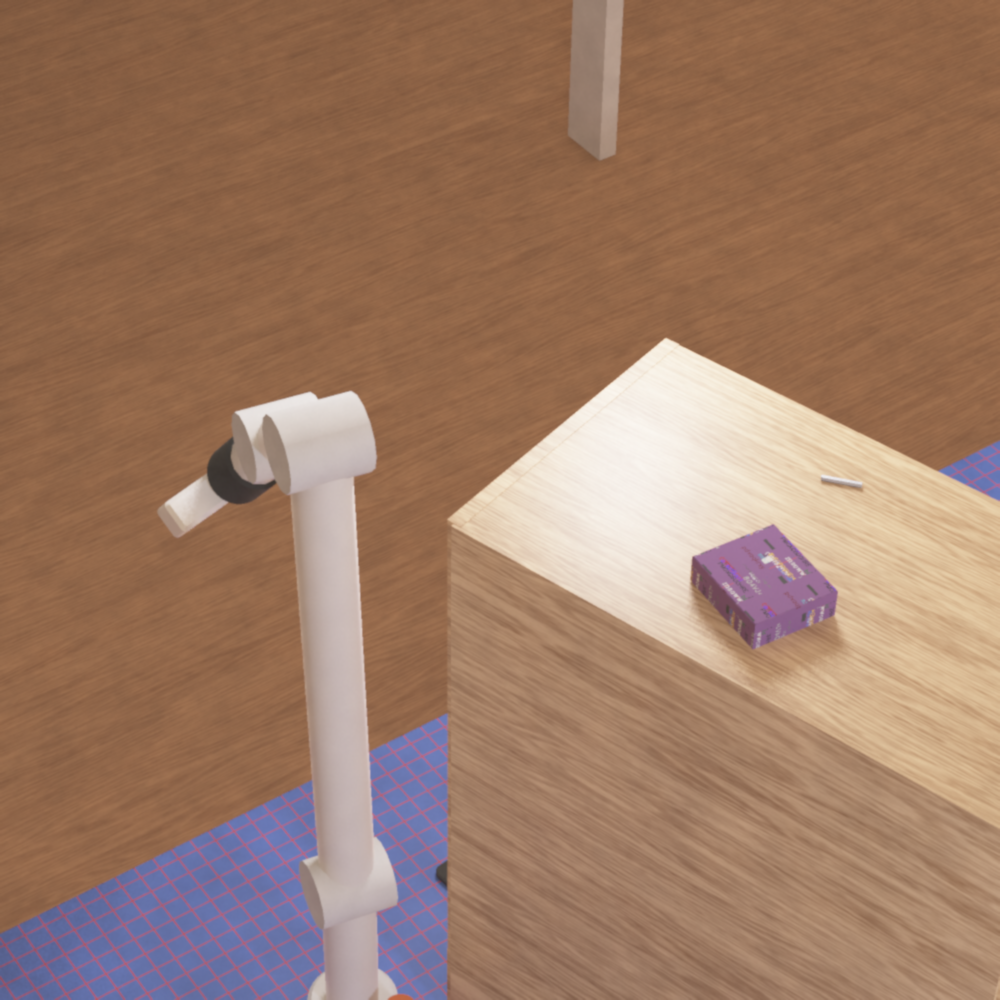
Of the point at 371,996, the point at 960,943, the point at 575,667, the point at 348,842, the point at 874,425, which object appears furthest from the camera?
the point at 874,425

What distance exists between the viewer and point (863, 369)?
4.293 metres

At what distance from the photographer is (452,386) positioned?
424.6 cm

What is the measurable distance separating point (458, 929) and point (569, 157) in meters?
2.580

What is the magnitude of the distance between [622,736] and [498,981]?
0.424 m

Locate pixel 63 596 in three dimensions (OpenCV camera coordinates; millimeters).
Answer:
(-648, 143, 3871)

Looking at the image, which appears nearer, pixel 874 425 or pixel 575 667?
pixel 575 667

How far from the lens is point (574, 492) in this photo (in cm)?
207.1

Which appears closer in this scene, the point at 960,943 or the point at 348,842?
the point at 960,943

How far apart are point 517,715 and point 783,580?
28.1 centimetres

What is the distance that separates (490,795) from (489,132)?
273.9 cm

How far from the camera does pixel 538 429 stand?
416.9 cm

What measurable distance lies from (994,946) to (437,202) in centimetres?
290.3

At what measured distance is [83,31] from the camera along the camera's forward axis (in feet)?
16.489

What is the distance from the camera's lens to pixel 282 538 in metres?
3.971

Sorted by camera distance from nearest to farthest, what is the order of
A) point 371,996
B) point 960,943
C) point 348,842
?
point 960,943 < point 348,842 < point 371,996

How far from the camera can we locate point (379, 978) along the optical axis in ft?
8.050

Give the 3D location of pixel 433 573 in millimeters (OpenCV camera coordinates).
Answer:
(-100, 111, 3918)

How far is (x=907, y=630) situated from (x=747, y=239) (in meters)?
2.656

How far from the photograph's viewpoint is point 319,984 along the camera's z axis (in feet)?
8.030

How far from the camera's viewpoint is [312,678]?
214.5 centimetres

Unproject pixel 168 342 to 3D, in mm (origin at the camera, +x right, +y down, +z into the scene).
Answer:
(-550, -261, 4320)

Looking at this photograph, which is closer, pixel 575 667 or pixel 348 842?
pixel 575 667
